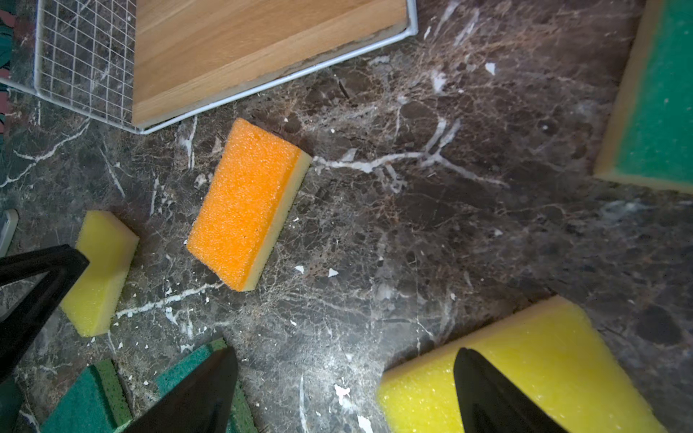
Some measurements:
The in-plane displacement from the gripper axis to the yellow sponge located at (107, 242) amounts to 25.2 cm to the left and 4.6 cm down.
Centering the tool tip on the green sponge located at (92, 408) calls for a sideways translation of 26.1 cm to the left.
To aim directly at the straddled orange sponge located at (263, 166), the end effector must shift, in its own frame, up.
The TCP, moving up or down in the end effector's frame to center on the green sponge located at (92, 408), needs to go 18.7 cm down.
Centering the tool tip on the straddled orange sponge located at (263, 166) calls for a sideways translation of 6.0 cm to the left.
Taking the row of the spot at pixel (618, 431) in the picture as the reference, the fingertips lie above it.
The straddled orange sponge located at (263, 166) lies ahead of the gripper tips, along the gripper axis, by 12.7 cm.
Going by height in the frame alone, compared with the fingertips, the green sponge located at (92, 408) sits lower.
